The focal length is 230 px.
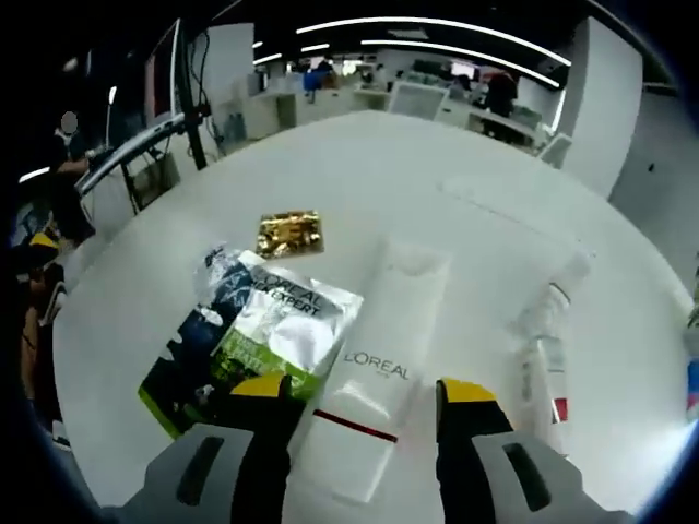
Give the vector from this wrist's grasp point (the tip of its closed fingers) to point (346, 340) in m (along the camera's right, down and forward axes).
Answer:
(-0.021, -0.016, 0.003)

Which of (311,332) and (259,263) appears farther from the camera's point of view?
(259,263)

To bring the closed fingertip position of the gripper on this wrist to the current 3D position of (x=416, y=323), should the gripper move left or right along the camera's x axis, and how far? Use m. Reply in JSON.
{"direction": "right", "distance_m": 0.020}

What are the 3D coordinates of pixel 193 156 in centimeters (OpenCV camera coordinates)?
(-48.8, -33.3, 46.8)

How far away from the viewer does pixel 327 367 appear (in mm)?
127

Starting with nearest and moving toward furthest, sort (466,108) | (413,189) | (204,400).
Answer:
1. (204,400)
2. (413,189)
3. (466,108)

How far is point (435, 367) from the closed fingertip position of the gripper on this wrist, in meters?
0.034

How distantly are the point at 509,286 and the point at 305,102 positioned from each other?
2.835 metres

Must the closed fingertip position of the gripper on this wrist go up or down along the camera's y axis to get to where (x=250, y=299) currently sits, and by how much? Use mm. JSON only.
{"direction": "up", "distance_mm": 35}

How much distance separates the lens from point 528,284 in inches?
7.06

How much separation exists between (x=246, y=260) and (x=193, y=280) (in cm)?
5.7

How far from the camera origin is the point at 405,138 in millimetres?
475

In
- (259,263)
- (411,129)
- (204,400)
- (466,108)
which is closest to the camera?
(204,400)

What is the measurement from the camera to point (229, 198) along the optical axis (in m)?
0.269

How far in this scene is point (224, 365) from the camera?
0.393 feet

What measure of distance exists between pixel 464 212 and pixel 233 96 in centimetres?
391.0

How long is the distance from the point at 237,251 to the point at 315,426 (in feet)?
0.563

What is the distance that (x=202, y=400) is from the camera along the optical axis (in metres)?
0.101

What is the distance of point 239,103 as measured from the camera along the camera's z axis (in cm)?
239.0

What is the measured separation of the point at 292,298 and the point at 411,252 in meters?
0.107

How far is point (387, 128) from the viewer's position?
53.8 centimetres

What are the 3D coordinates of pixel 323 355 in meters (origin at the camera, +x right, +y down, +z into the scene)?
(-0.024, 0.051, 0.133)

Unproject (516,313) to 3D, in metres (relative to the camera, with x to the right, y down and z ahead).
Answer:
(0.125, 0.034, 0.157)

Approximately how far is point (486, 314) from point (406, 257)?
3.25 inches

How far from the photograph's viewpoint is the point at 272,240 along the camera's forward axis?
0.204 m

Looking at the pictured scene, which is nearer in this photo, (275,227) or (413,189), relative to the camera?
(275,227)
